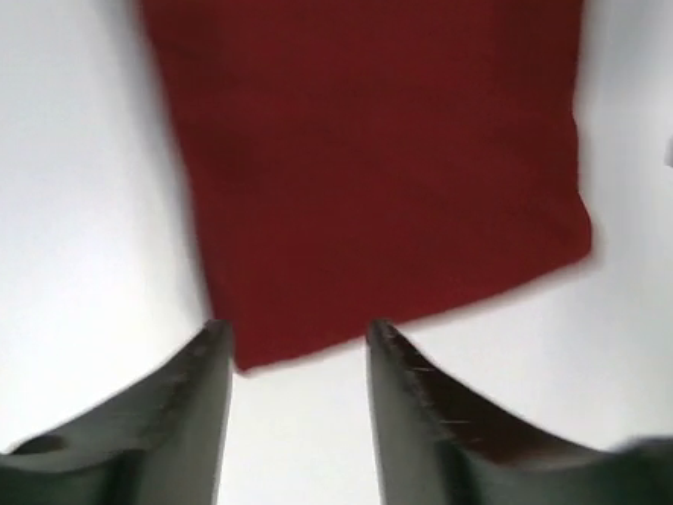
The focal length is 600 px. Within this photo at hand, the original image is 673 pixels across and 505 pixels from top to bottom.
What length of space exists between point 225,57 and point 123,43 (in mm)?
40

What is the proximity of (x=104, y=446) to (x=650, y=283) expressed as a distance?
15.79 inches

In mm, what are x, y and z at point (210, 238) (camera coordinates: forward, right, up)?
(264, -57, 6)

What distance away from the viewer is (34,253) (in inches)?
9.52

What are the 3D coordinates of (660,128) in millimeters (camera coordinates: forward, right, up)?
(354, 188, 72)

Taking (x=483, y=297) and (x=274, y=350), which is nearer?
(x=274, y=350)

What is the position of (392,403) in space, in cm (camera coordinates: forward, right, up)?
(10.7, 1.0, -2.7)

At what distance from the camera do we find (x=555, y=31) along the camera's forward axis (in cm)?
29.9

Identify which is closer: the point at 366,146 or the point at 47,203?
the point at 47,203

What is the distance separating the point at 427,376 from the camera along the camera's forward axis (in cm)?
10.6

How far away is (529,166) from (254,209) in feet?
0.494

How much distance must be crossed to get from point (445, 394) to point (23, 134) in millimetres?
203

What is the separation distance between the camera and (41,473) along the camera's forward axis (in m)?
0.042

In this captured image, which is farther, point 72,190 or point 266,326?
point 266,326

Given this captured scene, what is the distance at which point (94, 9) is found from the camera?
0.732 ft

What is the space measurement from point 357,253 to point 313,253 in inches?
0.90

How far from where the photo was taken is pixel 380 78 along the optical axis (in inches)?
10.62

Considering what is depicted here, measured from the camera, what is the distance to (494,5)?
281mm

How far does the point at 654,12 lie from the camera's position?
1.073 feet

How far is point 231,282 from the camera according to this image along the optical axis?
0.895 feet

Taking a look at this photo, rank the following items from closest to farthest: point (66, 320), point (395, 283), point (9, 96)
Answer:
point (9, 96) → point (66, 320) → point (395, 283)

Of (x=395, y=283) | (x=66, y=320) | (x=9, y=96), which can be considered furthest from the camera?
(x=395, y=283)
